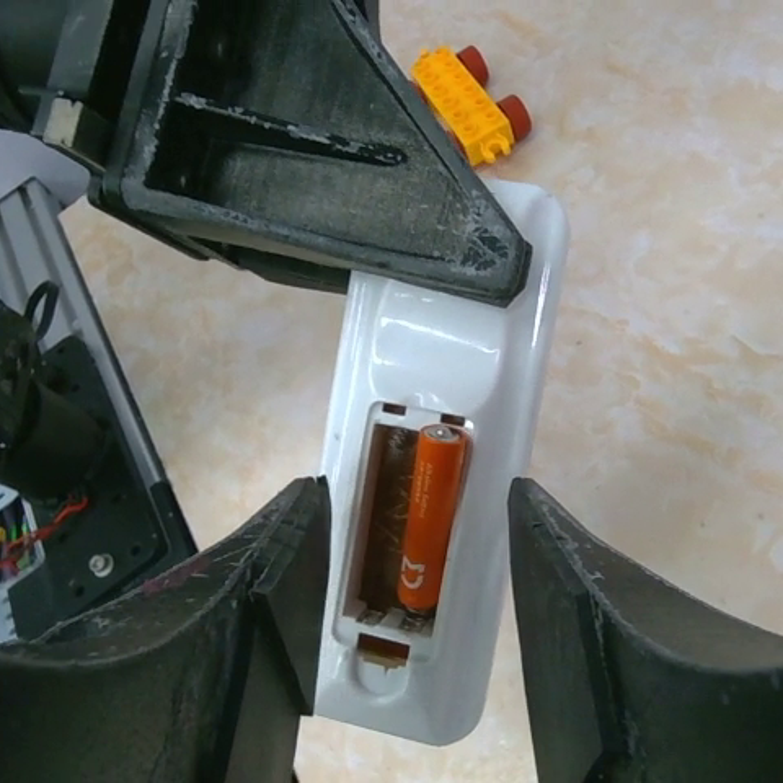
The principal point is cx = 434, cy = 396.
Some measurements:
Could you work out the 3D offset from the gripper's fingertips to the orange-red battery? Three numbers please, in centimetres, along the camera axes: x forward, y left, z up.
[0.4, -0.3, -0.5]
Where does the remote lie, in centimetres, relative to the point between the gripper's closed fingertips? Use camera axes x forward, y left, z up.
[0.7, -2.2, 2.8]
